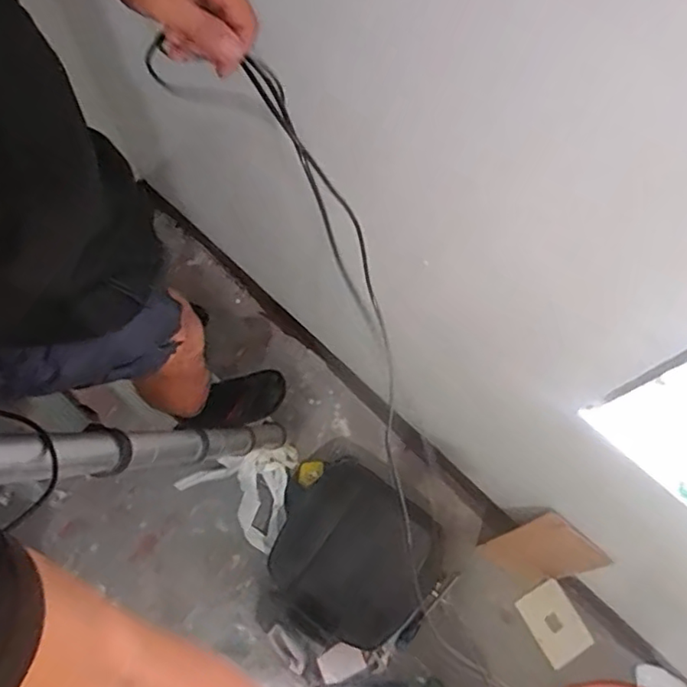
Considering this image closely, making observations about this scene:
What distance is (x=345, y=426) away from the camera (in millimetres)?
1939

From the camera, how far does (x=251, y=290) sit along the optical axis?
202.8cm

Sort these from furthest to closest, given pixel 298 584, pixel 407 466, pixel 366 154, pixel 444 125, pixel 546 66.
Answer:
pixel 407 466 → pixel 298 584 → pixel 366 154 → pixel 444 125 → pixel 546 66

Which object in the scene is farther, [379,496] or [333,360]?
[333,360]

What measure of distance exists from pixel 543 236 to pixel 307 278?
1.107 meters

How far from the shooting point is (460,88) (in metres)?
0.636

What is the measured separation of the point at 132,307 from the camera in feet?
2.111

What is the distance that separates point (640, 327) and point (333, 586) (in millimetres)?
1219

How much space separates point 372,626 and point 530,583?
1.738 ft

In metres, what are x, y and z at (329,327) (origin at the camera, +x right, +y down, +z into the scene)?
(-0.043, -0.049, 1.834)

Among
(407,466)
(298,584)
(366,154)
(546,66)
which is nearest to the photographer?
(546,66)

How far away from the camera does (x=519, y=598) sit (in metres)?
1.797

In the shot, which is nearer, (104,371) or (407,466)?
(104,371)

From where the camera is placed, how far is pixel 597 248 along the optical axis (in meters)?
0.662

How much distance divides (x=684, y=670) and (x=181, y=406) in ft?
4.876

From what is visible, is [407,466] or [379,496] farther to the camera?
[407,466]

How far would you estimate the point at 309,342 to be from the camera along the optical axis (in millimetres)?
1984

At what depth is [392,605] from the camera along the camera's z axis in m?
1.592

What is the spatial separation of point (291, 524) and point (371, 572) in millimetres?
274

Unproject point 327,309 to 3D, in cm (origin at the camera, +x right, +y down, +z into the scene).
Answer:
(-4.6, -10.0, 179.3)

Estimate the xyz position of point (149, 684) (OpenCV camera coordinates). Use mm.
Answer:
(-116, 203, 364)

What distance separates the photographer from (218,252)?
6.703 feet

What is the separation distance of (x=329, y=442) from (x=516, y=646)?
31.33 inches
